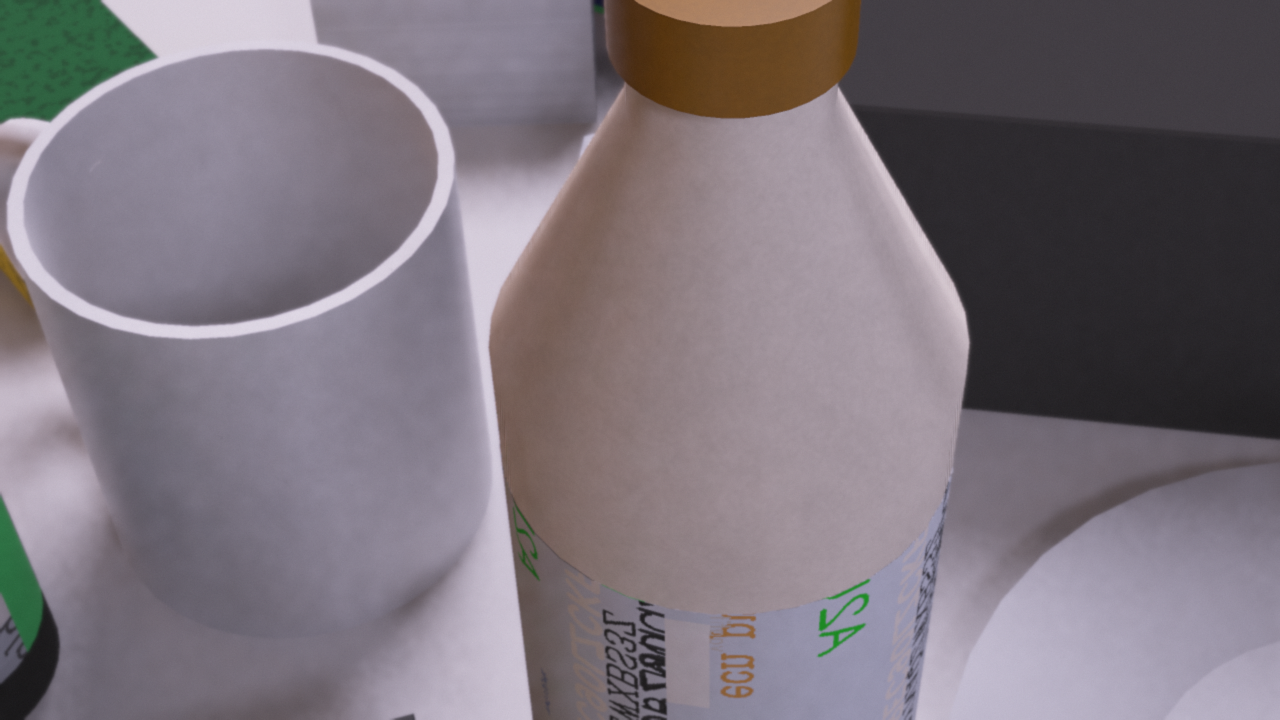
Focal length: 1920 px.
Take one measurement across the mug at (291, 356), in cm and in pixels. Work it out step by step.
Real size ≈ 12.5 cm
Opposite edges: (171, 54), (392, 609)
Size in pixels = sqrt((392 - 171)^2 + (609 - 54)^2) = 597 px
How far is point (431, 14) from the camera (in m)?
0.494
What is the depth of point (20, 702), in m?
0.393
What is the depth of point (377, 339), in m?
0.358
